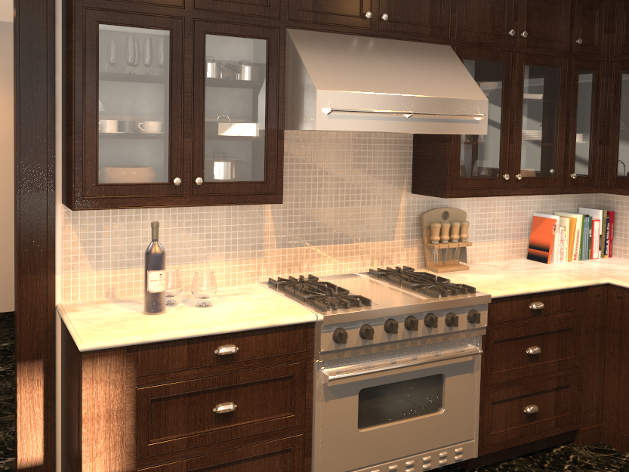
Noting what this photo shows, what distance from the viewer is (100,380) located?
2447 mm

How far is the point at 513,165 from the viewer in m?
3.65

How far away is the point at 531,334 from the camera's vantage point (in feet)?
11.3

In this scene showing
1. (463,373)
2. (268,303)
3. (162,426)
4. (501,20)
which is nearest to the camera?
(162,426)

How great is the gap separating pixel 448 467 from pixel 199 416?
57.0 inches

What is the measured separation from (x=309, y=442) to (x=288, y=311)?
0.56 m

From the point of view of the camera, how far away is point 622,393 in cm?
365

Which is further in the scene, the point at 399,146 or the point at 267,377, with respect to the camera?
the point at 399,146

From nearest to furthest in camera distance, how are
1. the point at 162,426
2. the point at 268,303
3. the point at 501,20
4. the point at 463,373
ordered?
the point at 162,426
the point at 268,303
the point at 463,373
the point at 501,20

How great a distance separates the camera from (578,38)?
12.3 ft

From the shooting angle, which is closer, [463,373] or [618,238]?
[463,373]

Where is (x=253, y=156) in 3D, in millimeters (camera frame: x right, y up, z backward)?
(-270, 350, -2930)

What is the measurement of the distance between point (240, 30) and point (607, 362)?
2646 millimetres

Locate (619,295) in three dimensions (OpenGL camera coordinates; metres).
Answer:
(1.64, -0.32, -3.61)

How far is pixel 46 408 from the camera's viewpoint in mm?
2965

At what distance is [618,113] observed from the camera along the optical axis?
387cm

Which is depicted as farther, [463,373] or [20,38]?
[463,373]

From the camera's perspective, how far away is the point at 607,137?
3.95 metres

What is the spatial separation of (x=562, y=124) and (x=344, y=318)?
190cm

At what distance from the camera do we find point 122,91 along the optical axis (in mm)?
2627

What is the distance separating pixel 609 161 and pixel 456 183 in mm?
1143

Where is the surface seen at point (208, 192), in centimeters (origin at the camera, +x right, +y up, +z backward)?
(-45, 18, -285)

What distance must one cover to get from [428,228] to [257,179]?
120cm
